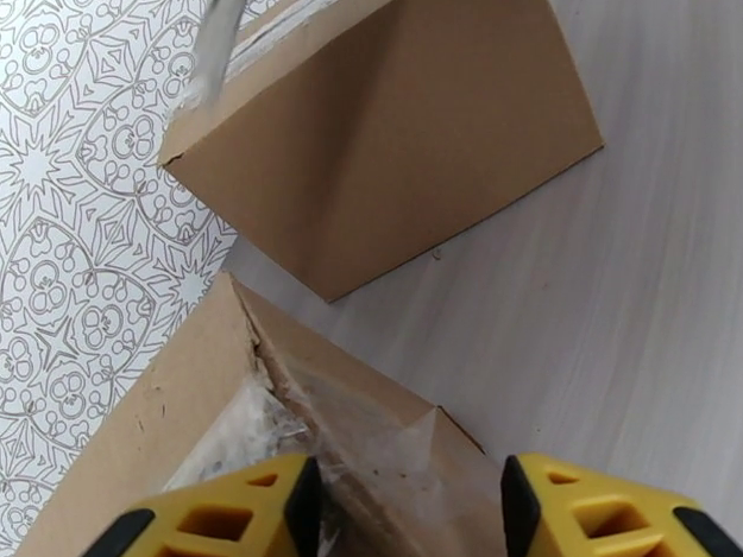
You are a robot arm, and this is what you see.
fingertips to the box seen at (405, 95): 203 millimetres
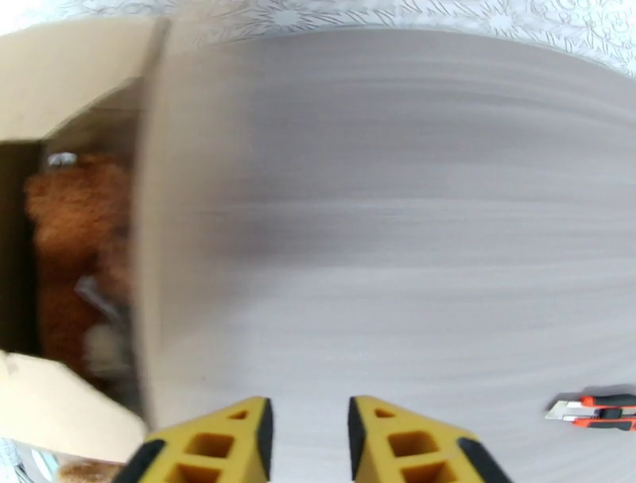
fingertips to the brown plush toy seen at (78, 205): 177 millimetres
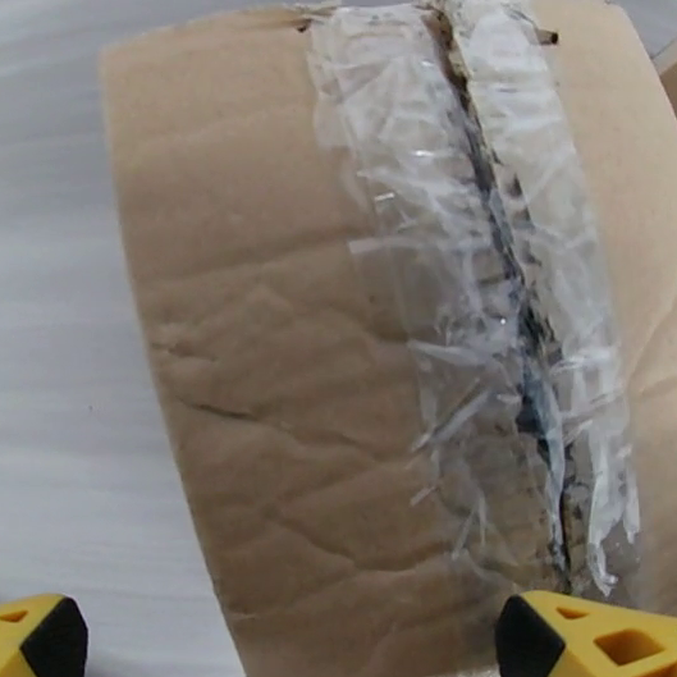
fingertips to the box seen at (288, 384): 46 millimetres
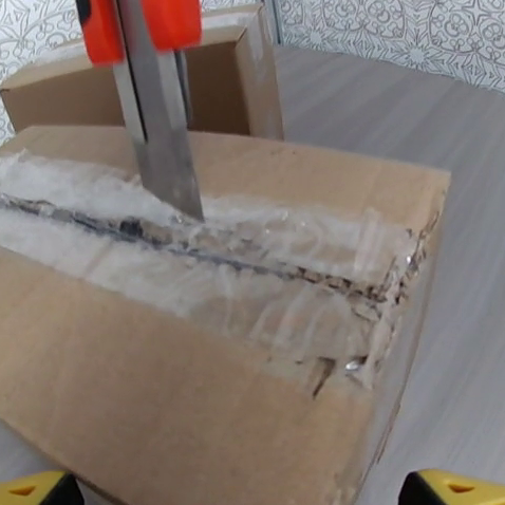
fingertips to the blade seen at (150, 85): 96 millimetres
